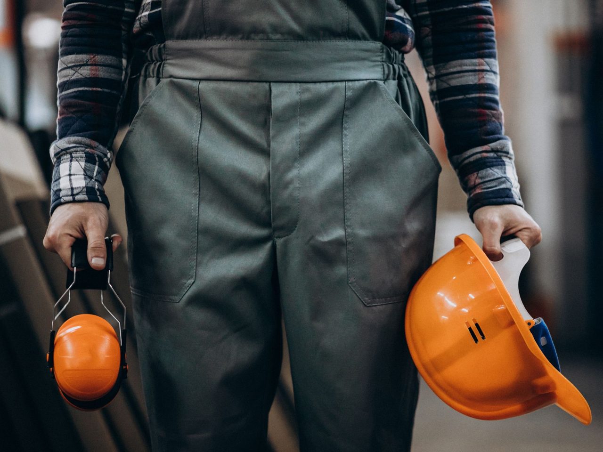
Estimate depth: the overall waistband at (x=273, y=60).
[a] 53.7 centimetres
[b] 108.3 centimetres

[b] 108.3 centimetres

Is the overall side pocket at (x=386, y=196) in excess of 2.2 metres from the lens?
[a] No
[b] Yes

[a] No

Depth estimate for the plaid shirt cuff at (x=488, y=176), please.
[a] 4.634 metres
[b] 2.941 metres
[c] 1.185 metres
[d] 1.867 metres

[c] 1.185 metres

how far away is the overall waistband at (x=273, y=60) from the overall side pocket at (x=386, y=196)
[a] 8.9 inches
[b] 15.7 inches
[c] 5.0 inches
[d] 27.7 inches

[a] 8.9 inches

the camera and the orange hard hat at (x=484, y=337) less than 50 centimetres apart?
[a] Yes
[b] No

[b] No

